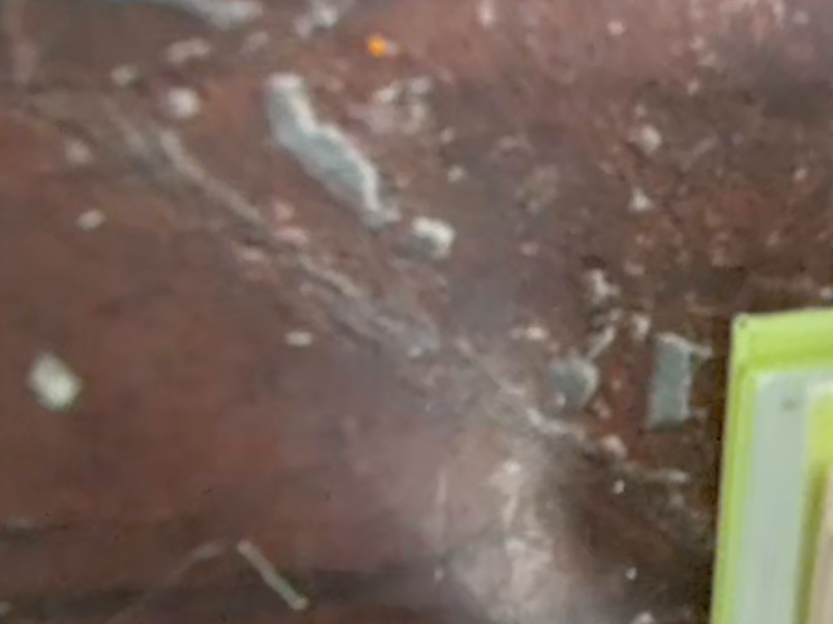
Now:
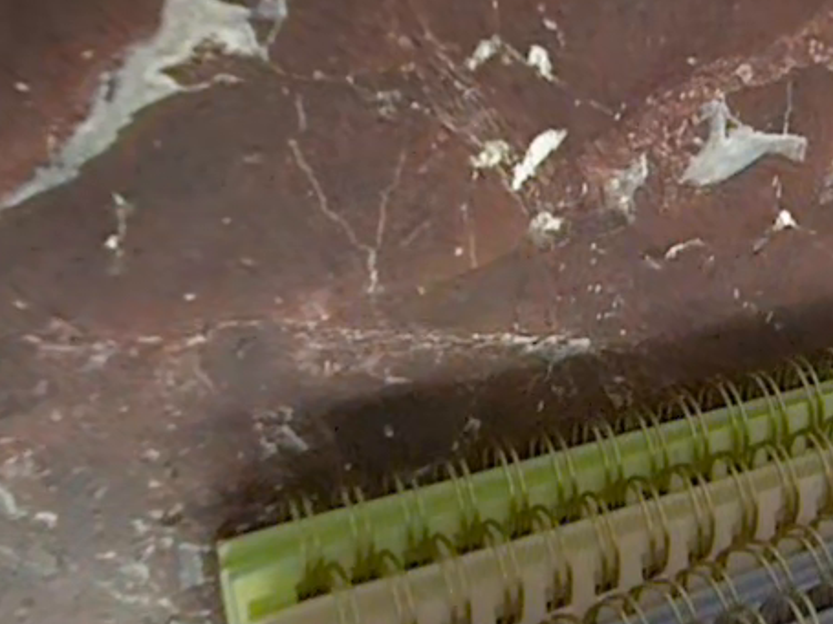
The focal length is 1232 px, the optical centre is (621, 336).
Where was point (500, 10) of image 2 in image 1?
out of view
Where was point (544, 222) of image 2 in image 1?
out of view
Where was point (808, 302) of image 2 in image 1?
out of view
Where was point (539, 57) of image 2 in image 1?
out of view
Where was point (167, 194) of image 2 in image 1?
out of view
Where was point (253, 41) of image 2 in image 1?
out of view
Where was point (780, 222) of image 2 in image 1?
out of view
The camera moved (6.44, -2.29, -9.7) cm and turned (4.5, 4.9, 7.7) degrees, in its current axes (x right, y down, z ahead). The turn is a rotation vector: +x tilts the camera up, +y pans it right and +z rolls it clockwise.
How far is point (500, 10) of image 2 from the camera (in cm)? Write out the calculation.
In image 1: out of view, so can't triangulate
Depth: about 19.7 cm
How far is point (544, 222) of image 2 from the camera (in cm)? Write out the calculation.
In image 1: out of view, so can't triangulate
Depth: about 20.8 cm
